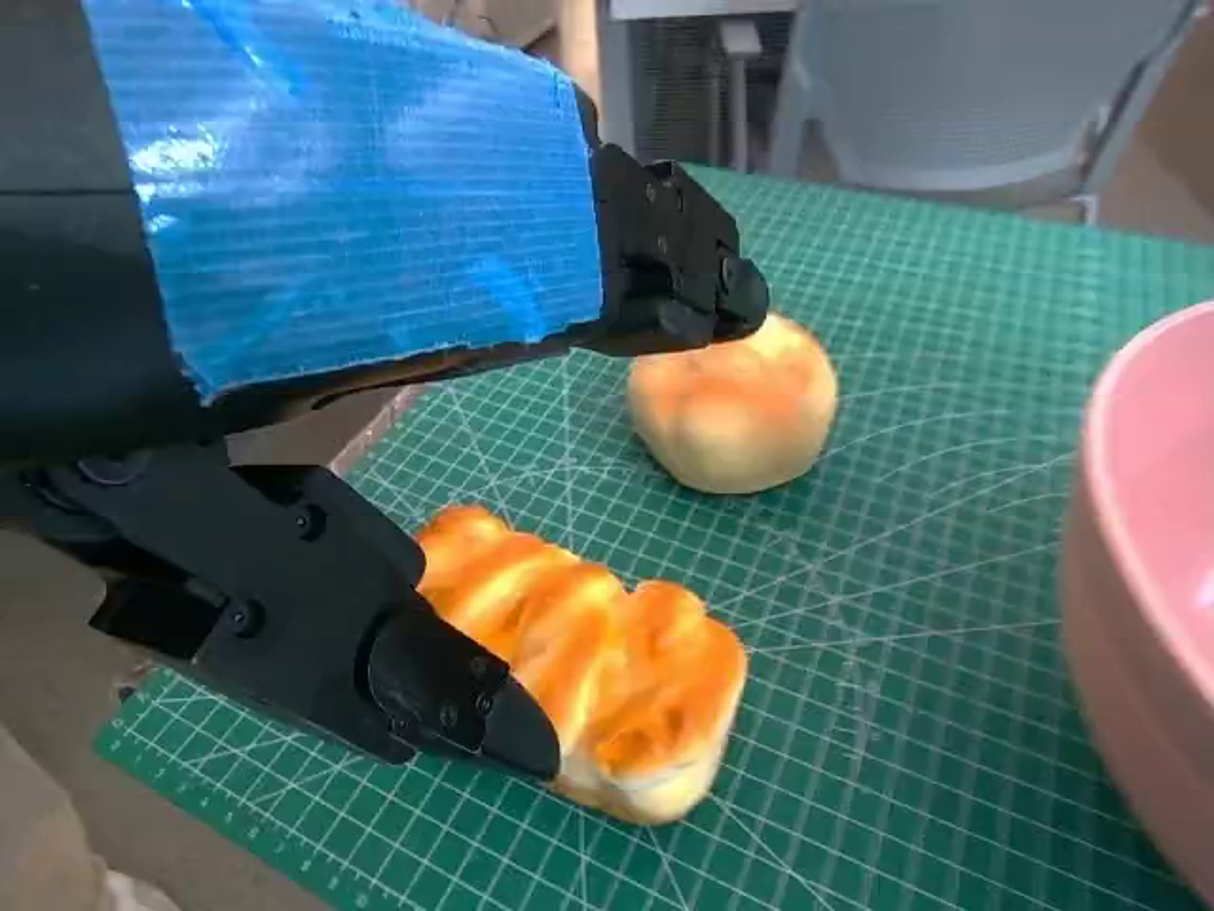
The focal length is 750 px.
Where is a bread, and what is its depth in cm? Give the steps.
Pixel: (735, 416)
Endpoints: (645, 442), (834, 379)
Apparent size = sqrt((834 - 645)^2 + (442 - 379)^2) = 199 px
Real size: about 7.2 cm
Depth = focal length * real size / apparent size = 750 * 7.2 / 199 = 27.1 cm
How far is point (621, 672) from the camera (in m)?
0.192
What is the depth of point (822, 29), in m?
0.860
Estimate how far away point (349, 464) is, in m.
0.303
